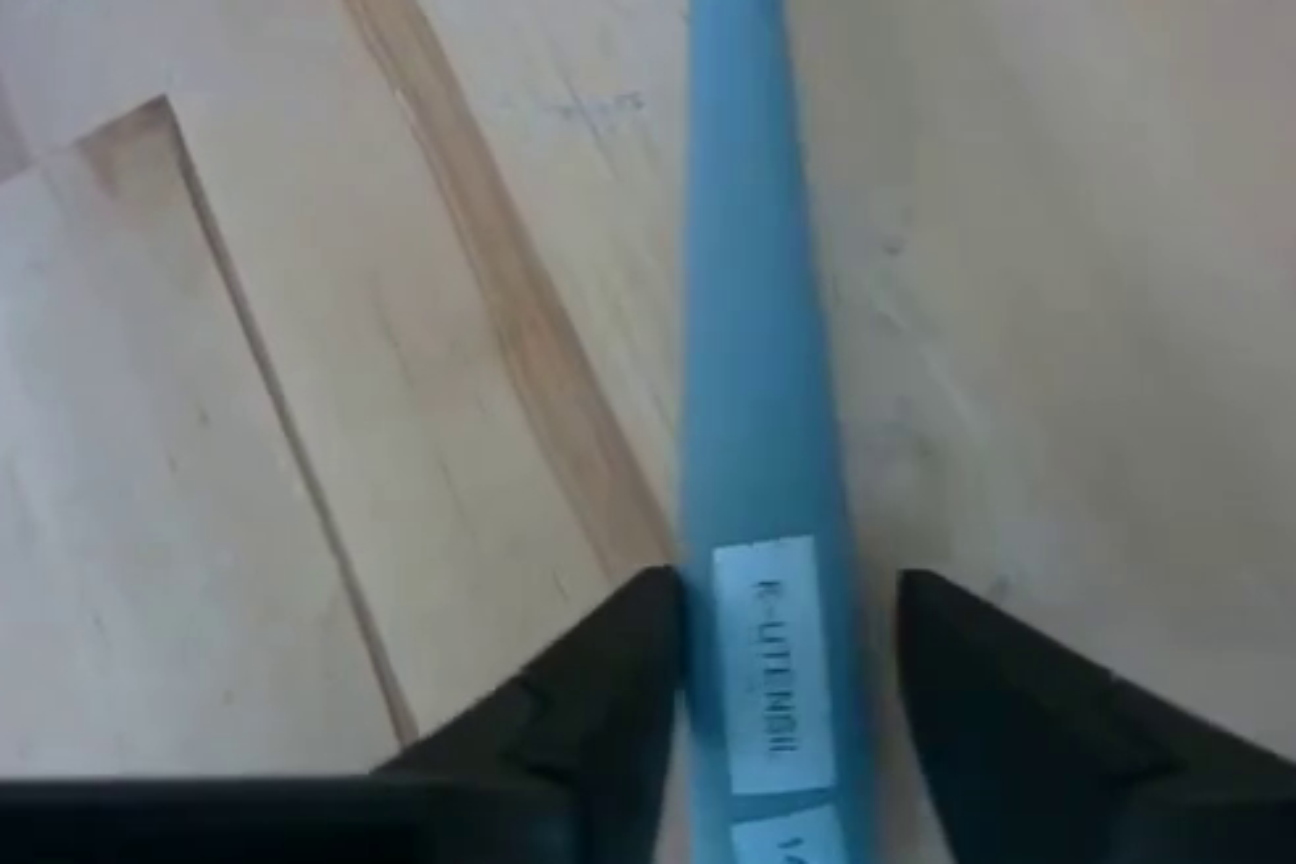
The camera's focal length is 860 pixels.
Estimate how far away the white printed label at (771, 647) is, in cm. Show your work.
Real size ≈ 2.7 cm
Edges: (763, 541), (784, 791)
Size in the image = √((784 - 763)² + (791 - 541)²) = 251 px
Depth = focal length · real size / size in the image = 860 · 2.7 / 251 = 9.3 cm
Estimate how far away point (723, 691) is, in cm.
9.3
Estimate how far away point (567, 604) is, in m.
0.110
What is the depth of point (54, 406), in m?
0.124
